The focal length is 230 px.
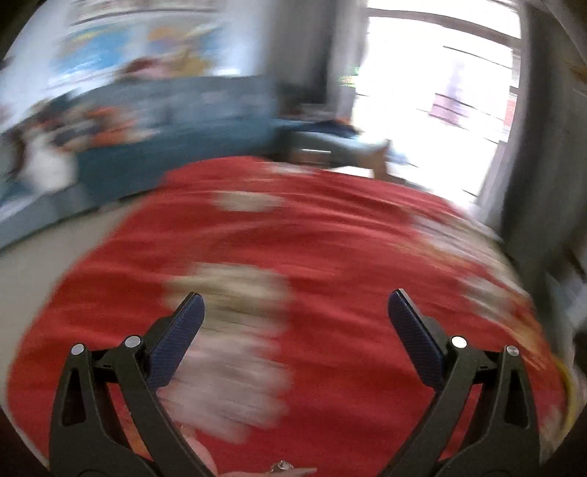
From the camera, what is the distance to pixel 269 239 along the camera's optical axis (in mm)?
323

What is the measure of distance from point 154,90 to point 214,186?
77.85 inches

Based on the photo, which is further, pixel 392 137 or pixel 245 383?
pixel 392 137

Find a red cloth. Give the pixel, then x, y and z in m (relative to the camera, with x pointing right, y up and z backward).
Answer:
(330, 235), at (0.057, -0.002, -0.347)

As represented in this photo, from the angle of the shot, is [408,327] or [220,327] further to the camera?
[220,327]

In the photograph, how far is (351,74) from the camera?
6.806 feet

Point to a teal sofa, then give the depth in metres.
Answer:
[176,121], 1.761 metres

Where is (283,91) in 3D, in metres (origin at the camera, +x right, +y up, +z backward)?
(-0.124, 1.784, -2.441)

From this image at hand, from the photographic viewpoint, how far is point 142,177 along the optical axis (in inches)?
48.16

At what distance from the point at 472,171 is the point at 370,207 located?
2.135 metres

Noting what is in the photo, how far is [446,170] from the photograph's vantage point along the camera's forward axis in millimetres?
1934

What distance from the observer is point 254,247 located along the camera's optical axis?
304 mm

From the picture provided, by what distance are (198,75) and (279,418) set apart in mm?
2698

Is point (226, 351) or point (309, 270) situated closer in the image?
point (226, 351)

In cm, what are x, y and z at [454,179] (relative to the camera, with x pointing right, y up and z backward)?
(169.0, 56.8, -189.8)

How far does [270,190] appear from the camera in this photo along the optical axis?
1.499 feet

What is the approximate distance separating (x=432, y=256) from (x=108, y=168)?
164.4cm

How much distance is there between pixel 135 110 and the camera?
1403 mm

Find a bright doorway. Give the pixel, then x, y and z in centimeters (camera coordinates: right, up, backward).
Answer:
(440, 92), at (154.1, 148.3, -164.2)

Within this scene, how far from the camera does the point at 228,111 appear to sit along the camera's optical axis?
6.825ft
